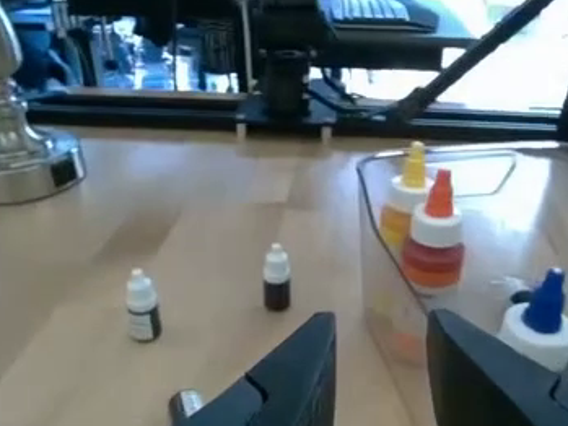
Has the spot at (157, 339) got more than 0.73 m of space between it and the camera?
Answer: No
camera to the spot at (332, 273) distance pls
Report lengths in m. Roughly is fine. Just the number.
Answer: 0.41
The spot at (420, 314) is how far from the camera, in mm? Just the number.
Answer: 292
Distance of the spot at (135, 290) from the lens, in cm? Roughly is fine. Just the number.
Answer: 33
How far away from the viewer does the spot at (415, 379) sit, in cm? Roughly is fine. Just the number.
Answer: 31
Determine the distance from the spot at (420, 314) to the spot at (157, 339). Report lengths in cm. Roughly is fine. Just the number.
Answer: 17
